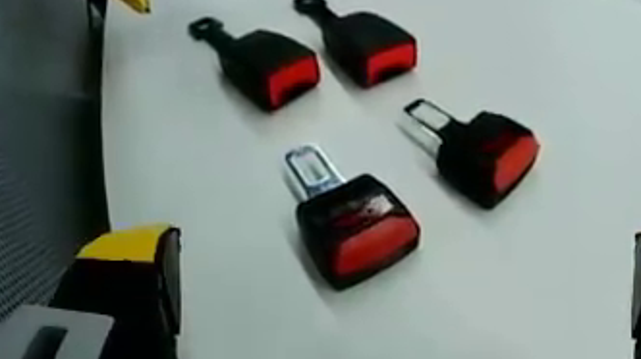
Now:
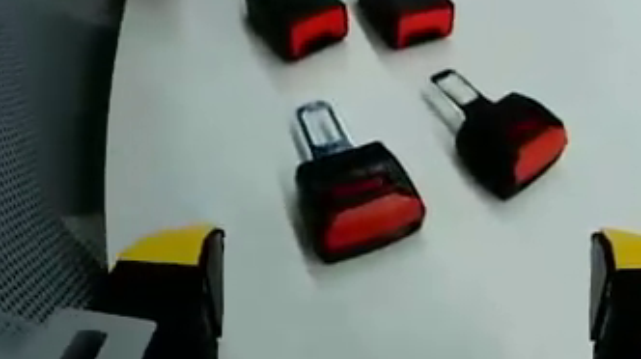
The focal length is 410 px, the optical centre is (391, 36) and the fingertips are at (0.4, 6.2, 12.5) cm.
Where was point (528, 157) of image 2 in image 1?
[505, 167]
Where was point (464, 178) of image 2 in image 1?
[449, 195]
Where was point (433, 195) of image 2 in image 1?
[424, 215]
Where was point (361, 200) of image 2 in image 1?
[360, 228]
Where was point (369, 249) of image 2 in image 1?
[375, 272]
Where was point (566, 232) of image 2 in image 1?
[553, 230]
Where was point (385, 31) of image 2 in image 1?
[354, 72]
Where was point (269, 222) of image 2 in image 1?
[277, 261]
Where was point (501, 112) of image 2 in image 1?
[474, 132]
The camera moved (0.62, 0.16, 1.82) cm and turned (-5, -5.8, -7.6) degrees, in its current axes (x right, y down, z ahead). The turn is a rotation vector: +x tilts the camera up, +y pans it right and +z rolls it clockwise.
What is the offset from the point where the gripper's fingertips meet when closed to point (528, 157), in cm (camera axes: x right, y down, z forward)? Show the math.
In image 1: (505, 167)
Lens distortion: too large to triangulate
Estimated depth: about 19.3 cm
Right of the camera: about 6.9 cm
Down from the camera: about 6.1 cm
From the fingertips = (right, down, depth) - fingertips = (6.9, 6.1, 19.3) - (0.4, 6.2, 12.5) = (6.5, -0.1, 6.8) cm
Is that point where the fingertips would close? no
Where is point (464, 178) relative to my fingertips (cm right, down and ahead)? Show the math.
In image 1: (449, 195)
Lens distortion: too large to triangulate
Estimated depth: about 21.1 cm
Right of the camera: about 4.0 cm
Down from the camera: about 7.7 cm
From the fingertips = (right, down, depth) - fingertips = (4.0, 7.7, 21.1) - (0.4, 6.2, 12.5) = (3.6, 1.5, 8.6) cm
Is that point where the fingertips would close? no
